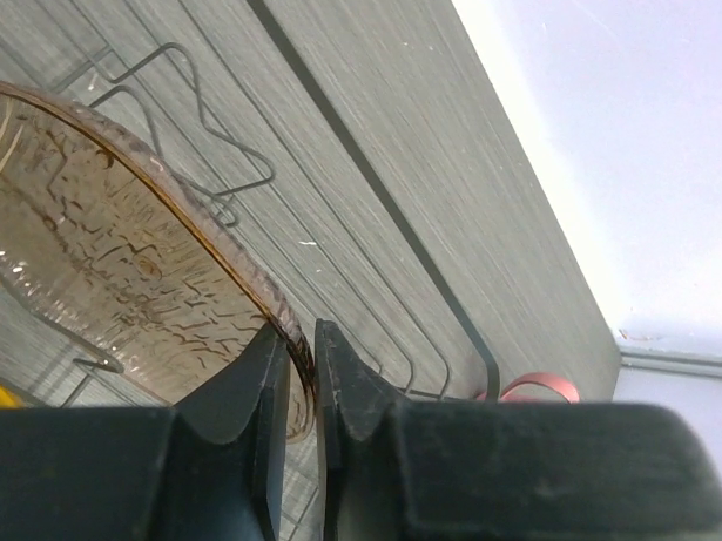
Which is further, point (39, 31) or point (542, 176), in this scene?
point (542, 176)

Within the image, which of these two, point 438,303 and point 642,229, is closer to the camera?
point 438,303

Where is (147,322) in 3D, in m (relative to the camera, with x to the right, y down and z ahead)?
(-0.075, 0.018, 0.171)

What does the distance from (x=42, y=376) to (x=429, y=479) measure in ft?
0.922

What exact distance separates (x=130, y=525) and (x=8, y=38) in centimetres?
29.9

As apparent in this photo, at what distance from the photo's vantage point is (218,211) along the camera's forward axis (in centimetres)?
33.0

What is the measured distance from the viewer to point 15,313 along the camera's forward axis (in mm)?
240

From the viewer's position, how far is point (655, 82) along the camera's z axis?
1.809 feet

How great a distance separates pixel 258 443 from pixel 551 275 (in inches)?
27.66

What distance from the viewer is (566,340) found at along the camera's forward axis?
754 millimetres

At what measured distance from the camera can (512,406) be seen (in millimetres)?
35

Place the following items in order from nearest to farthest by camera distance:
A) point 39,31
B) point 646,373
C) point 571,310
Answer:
point 39,31 → point 571,310 → point 646,373

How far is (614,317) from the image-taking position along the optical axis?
886 mm

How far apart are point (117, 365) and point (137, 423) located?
6.68 inches

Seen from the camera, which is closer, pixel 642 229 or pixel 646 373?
pixel 642 229

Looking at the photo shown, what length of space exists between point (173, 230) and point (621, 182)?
0.650 meters

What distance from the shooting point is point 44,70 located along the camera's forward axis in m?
0.251

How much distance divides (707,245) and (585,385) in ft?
0.837

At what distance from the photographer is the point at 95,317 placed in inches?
6.85

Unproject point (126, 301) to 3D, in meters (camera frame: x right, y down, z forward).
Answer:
(-0.082, 0.011, 0.169)

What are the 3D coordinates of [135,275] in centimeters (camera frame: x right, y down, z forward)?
(-7.5, 0.2, 16.2)

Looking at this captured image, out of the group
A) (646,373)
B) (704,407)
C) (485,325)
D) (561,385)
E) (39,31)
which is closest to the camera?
(39,31)

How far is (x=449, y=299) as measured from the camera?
0.532 metres
